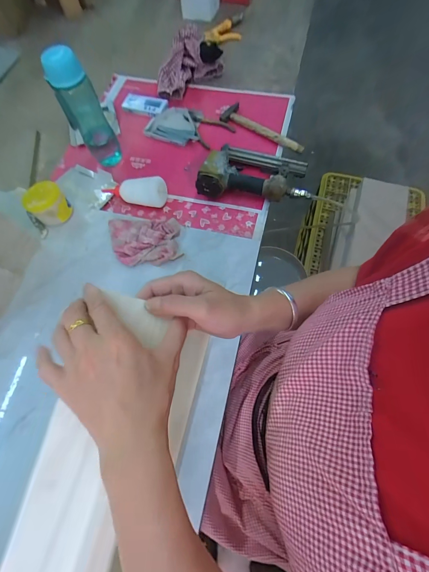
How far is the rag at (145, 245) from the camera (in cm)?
56.1
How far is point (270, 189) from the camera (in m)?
0.570
